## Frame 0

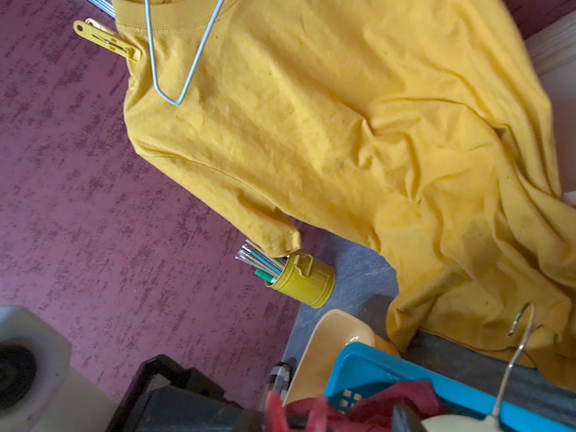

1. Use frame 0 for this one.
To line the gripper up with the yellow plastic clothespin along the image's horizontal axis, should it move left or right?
left
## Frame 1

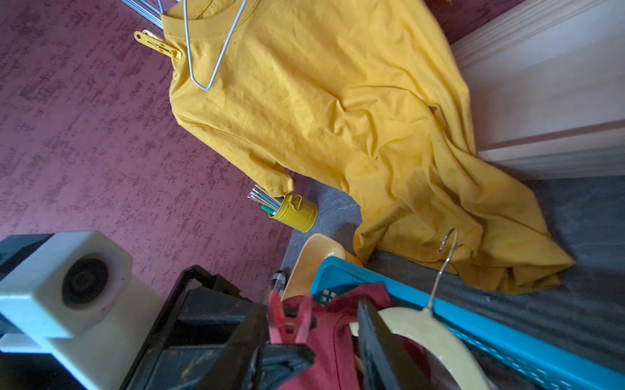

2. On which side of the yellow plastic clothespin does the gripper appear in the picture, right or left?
right
